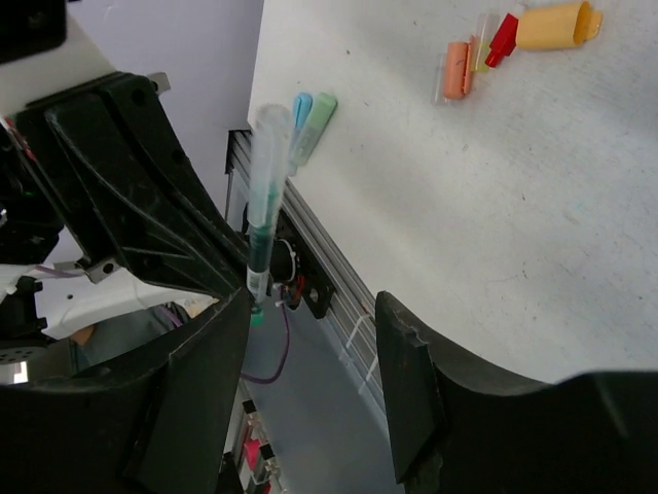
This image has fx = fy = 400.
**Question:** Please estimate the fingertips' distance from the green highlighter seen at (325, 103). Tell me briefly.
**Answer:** Around 377 mm, I'd say.

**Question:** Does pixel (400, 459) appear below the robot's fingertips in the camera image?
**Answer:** Yes.

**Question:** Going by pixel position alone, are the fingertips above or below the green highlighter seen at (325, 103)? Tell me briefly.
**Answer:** The fingertips appear below the green highlighter seen at (325, 103) in the camera image.

